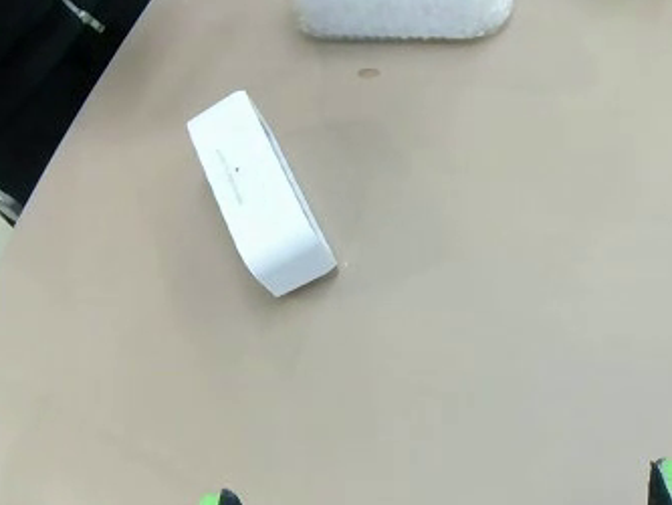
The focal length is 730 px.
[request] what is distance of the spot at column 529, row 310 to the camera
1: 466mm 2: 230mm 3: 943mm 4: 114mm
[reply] 1
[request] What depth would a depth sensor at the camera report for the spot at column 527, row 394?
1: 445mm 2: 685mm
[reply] 1
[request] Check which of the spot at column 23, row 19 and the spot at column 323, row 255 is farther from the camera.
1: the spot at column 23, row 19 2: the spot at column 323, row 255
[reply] 1
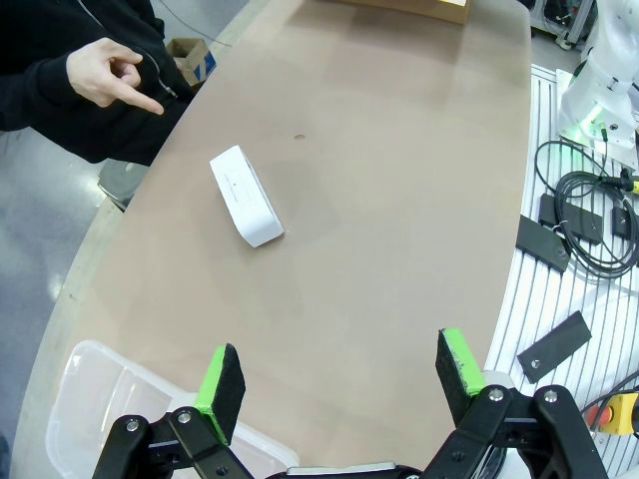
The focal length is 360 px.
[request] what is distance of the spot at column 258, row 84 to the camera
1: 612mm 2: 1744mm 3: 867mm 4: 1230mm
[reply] 1
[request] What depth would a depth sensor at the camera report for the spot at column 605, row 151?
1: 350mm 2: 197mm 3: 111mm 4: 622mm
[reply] 4
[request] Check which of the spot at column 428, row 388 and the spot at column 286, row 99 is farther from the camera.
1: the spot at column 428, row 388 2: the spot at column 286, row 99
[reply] 2
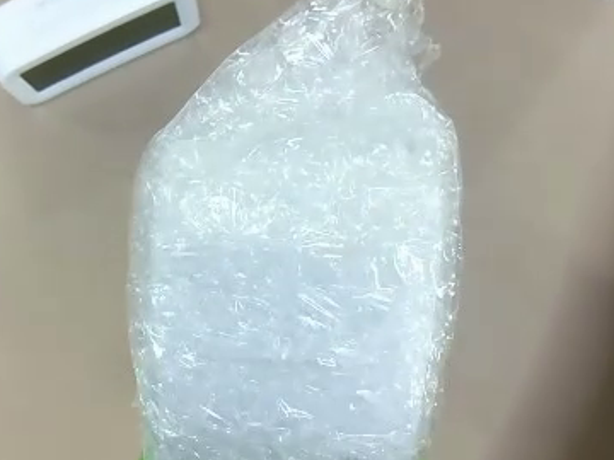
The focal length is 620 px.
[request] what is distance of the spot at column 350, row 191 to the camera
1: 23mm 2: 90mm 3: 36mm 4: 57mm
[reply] 2
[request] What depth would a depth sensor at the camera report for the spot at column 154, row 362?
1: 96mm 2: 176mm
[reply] 1
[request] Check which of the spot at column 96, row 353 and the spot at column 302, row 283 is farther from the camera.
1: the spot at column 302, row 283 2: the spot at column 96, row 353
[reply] 2
